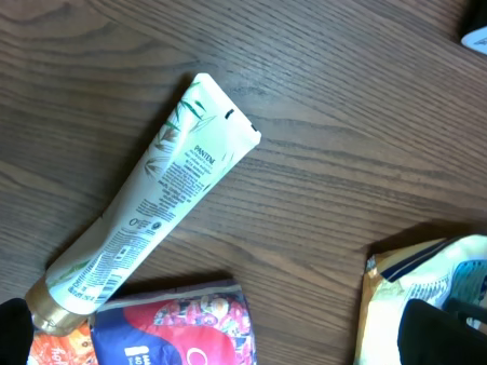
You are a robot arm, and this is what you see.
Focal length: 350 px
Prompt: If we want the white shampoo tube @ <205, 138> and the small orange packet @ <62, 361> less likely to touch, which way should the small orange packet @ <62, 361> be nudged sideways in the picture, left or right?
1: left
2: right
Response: 1: left

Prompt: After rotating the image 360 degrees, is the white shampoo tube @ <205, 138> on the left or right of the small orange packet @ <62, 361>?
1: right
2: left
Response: 1: right

